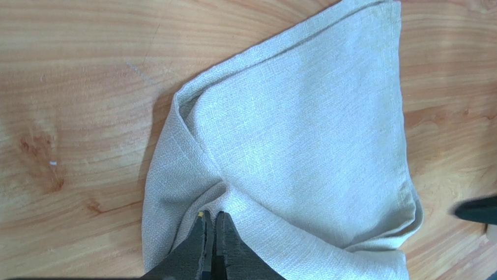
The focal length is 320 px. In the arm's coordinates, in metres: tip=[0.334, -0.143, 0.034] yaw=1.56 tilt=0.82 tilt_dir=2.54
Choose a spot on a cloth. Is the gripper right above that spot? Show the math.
Cloth: pixel (281, 153)
Spot straight below the gripper: (190, 206)
Gap right in the picture ≈ 0.060 m
Gap up in the picture ≈ 0.025 m
Picture right, in the arm's axes = (cos(yaw), sin(yaw)) = (cos(1.56), sin(1.56)) = (0.011, 1.000)
Picture up, in the arm's axes = (-sin(yaw), cos(yaw)) = (-1.000, 0.011)
Move = gap right · picture right + gap up · picture up = 0.060 · (0.011, 1.000) + 0.025 · (-1.000, 0.011) = (-0.024, 0.060) m
New position = tip + move = (0.334, -0.143) + (-0.024, 0.060) = (0.310, -0.083) m
Distance to move = √((-0.024)² + 0.060²) = 0.065 m
Lined up (within 0.02 m)? 0.065 ≥ 0.02, so no
